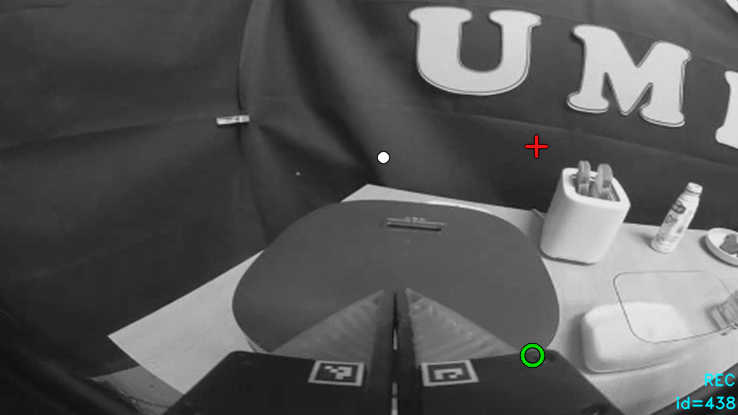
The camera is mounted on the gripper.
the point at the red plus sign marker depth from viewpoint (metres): 0.704
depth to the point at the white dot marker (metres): 0.866
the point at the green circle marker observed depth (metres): 0.077
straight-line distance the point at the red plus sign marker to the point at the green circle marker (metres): 0.768
